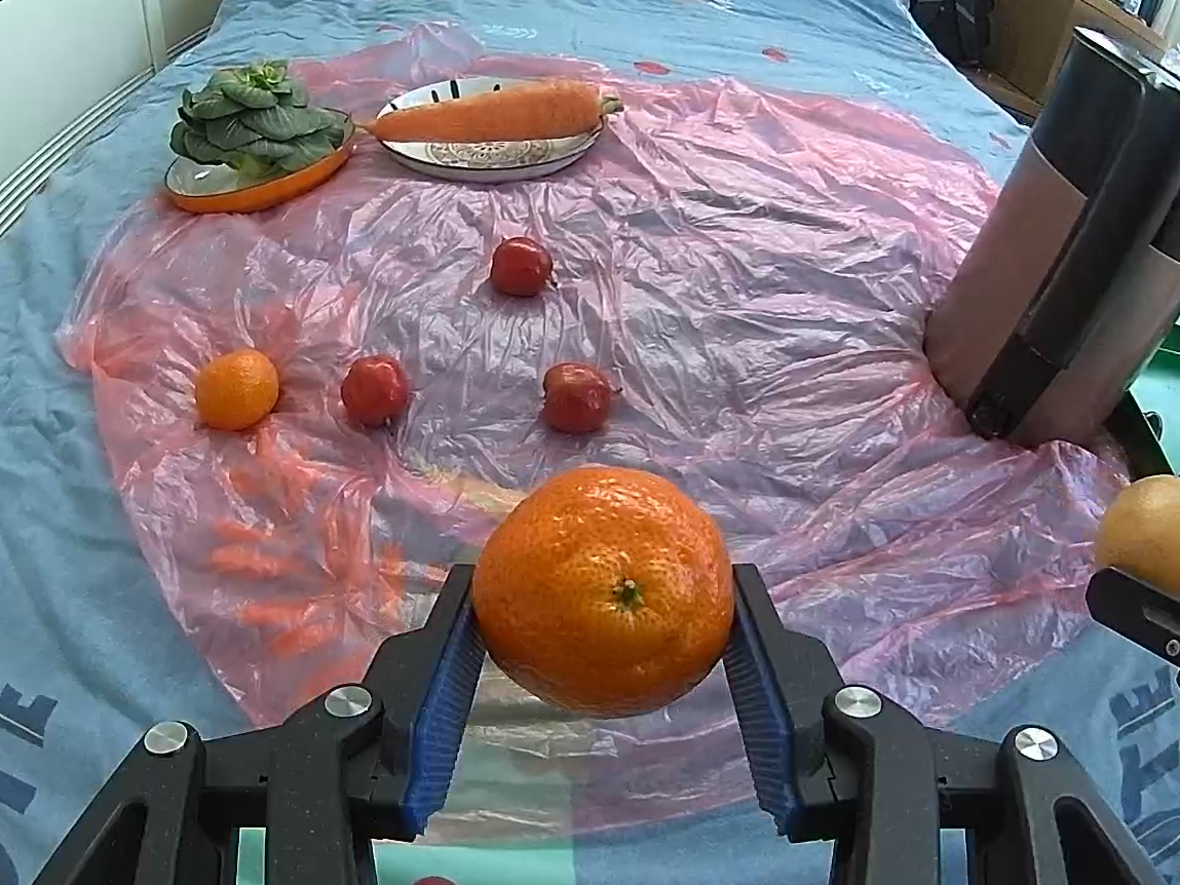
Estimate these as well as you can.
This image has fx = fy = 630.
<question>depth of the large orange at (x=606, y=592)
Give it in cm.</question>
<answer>approximately 9.1 centimetres</answer>
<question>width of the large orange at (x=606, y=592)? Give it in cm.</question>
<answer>approximately 4.1 centimetres</answer>
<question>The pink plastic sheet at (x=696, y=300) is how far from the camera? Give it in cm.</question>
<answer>approximately 35.9 centimetres</answer>
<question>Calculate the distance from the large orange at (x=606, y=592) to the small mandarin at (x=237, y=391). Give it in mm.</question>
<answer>approximately 254 millimetres</answer>
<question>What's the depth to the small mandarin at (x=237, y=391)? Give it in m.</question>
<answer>approximately 0.270 metres</answer>
